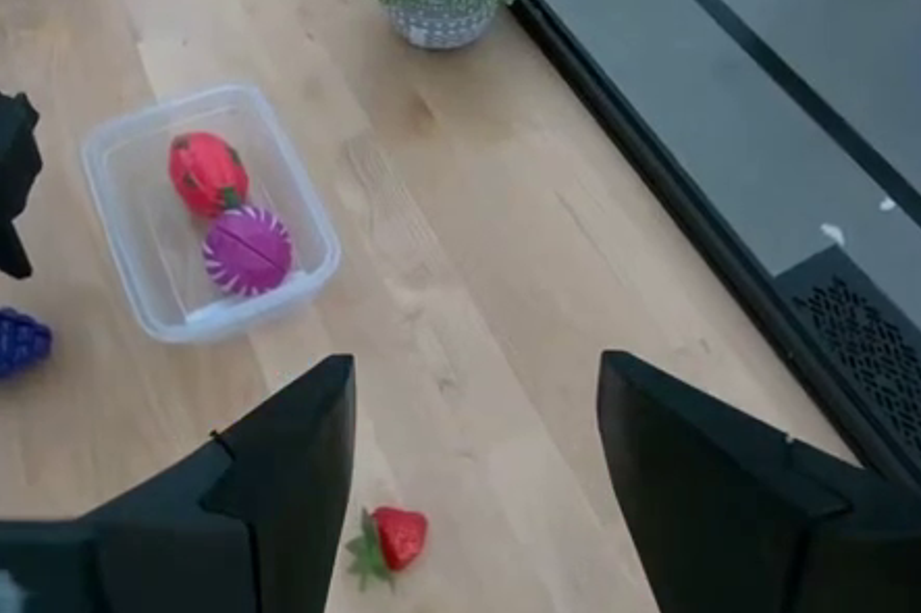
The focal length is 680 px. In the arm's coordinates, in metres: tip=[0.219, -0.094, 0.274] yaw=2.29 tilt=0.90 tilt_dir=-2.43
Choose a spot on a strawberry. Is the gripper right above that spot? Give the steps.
Strawberry: pixel (387, 549)
Going straight down, the gripper lands at: (425, 584)
Gap right in the picture ≈ -0.019 m
Gap up in the picture ≈ 0.014 m
Picture right, in the arm's axes = (cos(yaw), sin(yaw)) = (cos(2.29), sin(2.29)) = (-0.659, 0.752)
Picture up, in the arm's axes = (-sin(yaw), cos(yaw)) = (-0.752, -0.659)
Move = gap right · picture right + gap up · picture up = -0.019 · (-0.659, 0.752) + 0.014 · (-0.752, -0.659) = (0.002, -0.024) m
Target = tip + move = (0.219, -0.094) + (0.002, -0.024) = (0.221, -0.118) m
Length of the move = √(0.002² + (-0.024)²) = 0.024 m
Lined up (within 0.02 m)? 0.024 ≥ 0.02, so no
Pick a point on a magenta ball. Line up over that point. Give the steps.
Magenta ball: pixel (248, 242)
Going straight down, the gripper lands at: (425, 584)
Gap right in the picture ≈ -0.104 m
Gap up in the picture ≈ 0.180 m
Picture right, in the arm's axes = (cos(yaw), sin(yaw)) = (cos(2.29), sin(2.29)) = (-0.659, 0.752)
Picture up, in the arm's axes = (-sin(yaw), cos(yaw)) = (-0.752, -0.659)
Move = gap right · picture right + gap up · picture up = -0.104 · (-0.659, 0.752) + 0.180 · (-0.752, -0.659) = (-0.067, -0.197) m
Target = tip + move = (0.219, -0.094) + (-0.067, -0.197) = (0.152, -0.291) m
Length of the move = √((-0.067)² + (-0.197)²) = 0.208 m
Lined up before moving (within 0.02 m)? 0.208 ≥ 0.02, so no
